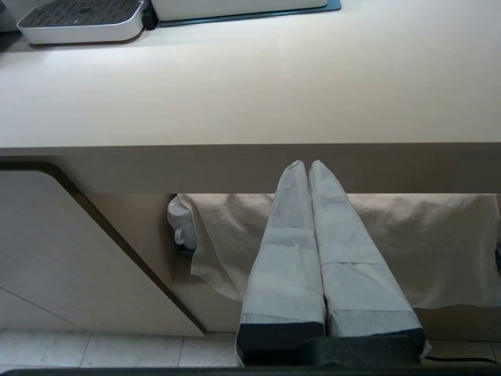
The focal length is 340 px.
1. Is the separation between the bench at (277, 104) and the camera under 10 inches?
No.
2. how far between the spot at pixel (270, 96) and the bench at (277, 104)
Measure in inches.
Between the spot at pixel (270, 96) and the bench at (277, 104), the distance is 0.8 inches.
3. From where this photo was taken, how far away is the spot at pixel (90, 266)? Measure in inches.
The distance between the lens and the spot at pixel (90, 266) is 27.1 inches.
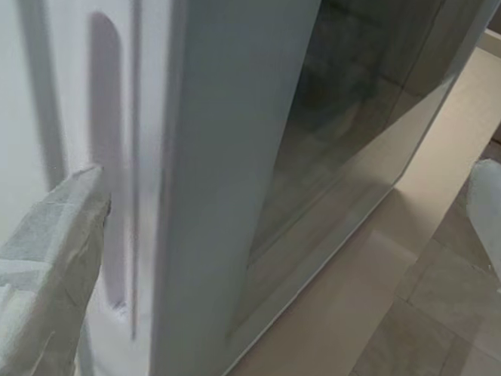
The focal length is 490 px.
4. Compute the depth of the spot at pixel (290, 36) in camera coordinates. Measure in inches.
As far as I can tell, the spot at pixel (290, 36) is 5.0 inches from the camera.
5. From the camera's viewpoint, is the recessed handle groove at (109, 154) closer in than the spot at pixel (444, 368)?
Yes.
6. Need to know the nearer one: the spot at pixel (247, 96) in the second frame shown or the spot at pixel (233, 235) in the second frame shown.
Between the spot at pixel (247, 96) in the second frame shown and the spot at pixel (233, 235) in the second frame shown, the one closer to the camera is the spot at pixel (247, 96) in the second frame shown.
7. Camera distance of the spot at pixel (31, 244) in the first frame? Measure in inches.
The spot at pixel (31, 244) in the first frame lies at roughly 24.8 inches from the camera.
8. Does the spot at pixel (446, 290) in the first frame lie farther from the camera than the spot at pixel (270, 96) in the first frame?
Yes.
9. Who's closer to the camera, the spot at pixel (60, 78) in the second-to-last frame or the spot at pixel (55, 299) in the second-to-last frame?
Of the spot at pixel (60, 78) in the second-to-last frame and the spot at pixel (55, 299) in the second-to-last frame, the camera is closer to the spot at pixel (60, 78) in the second-to-last frame.
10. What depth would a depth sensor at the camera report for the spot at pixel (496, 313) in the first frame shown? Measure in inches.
In camera coordinates, the spot at pixel (496, 313) in the first frame shown has a depth of 29.9 inches.
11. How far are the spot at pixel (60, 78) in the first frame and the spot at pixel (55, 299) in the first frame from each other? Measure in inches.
Measured point to point, the spot at pixel (60, 78) in the first frame and the spot at pixel (55, 299) in the first frame are 25.2 inches apart.
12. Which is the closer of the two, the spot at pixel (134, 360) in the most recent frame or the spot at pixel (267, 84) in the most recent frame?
Of the two, the spot at pixel (134, 360) in the most recent frame and the spot at pixel (267, 84) in the most recent frame, the one nearest the camera is the spot at pixel (267, 84) in the most recent frame.
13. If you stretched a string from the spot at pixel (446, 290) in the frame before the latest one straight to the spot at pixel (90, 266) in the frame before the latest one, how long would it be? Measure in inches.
The direct distance between the spot at pixel (446, 290) in the frame before the latest one and the spot at pixel (90, 266) in the frame before the latest one works out to 29.4 inches.
